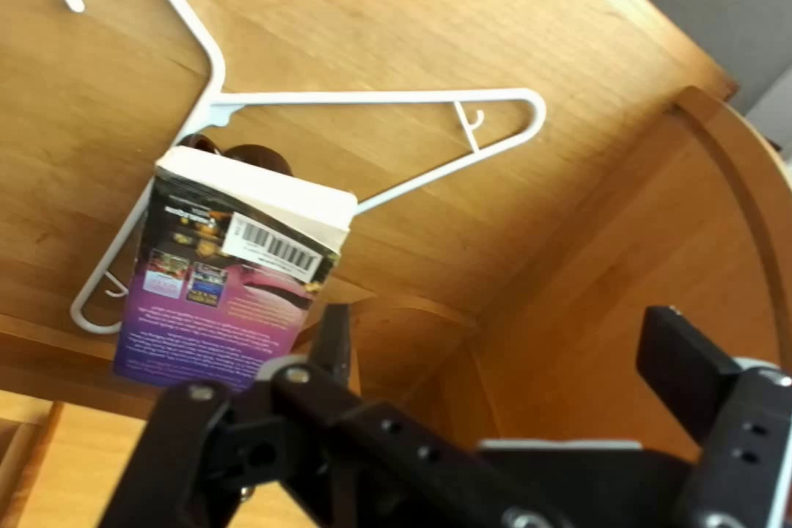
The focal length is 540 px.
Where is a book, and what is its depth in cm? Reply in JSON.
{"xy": [225, 293], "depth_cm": 31.8}
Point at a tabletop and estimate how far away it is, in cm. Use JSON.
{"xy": [14, 191], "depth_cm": 38.5}
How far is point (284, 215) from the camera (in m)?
0.288
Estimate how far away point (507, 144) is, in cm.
41.0
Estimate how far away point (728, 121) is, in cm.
36.8
